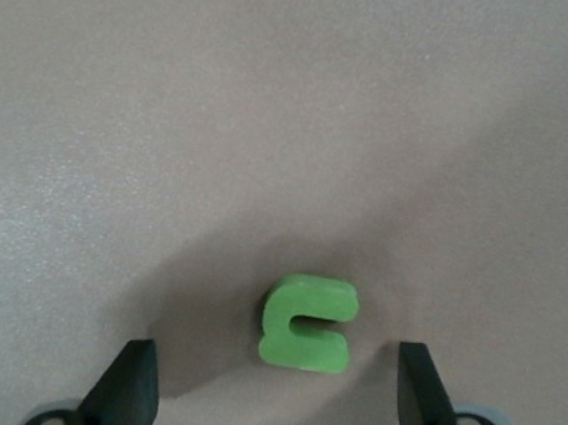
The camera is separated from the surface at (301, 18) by 143mm.
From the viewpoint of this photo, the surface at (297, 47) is 144mm away.
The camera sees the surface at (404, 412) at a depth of 148mm.
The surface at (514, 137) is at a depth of 146mm.
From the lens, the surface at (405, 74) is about 144mm away.
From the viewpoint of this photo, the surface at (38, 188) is 153mm away.
